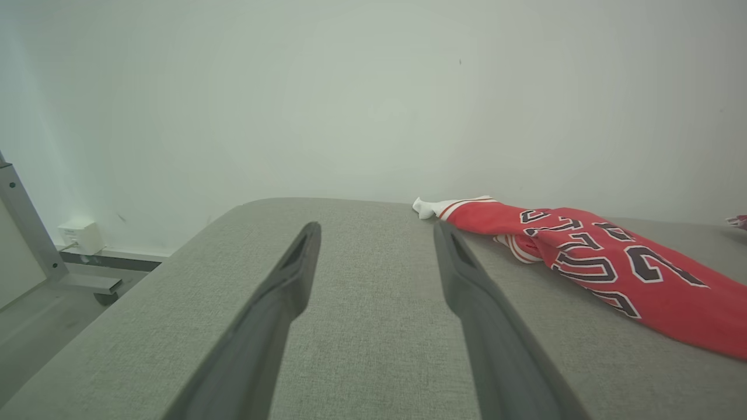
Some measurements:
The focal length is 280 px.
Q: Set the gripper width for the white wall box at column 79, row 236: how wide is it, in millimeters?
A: Best guess: 93 mm.
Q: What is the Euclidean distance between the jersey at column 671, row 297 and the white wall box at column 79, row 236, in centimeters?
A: Close to 119.2 cm.
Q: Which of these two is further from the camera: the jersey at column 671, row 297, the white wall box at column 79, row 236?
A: The white wall box is more distant.
